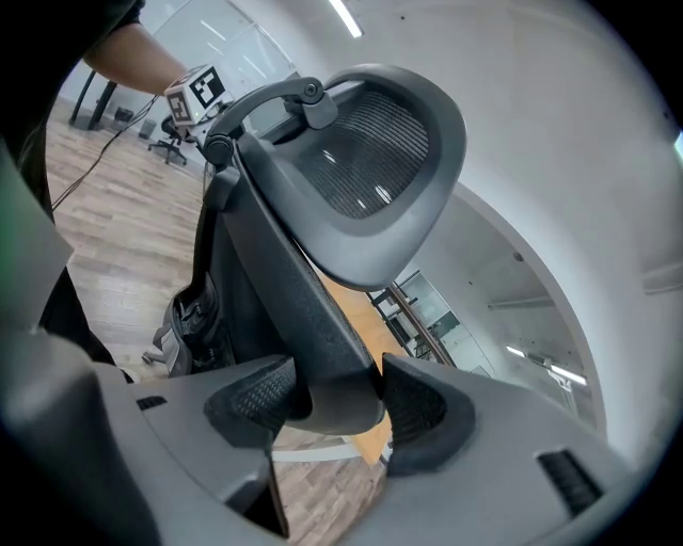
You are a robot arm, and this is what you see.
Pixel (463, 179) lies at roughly 124.5 cm from the camera.
